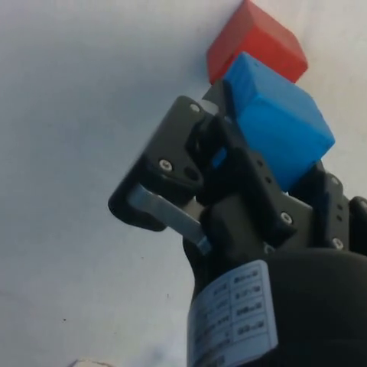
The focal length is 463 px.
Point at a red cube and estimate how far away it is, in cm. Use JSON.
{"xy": [258, 44], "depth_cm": 30.1}
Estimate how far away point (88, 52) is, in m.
0.353
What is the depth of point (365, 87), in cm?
38.0
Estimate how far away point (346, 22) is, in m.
0.346
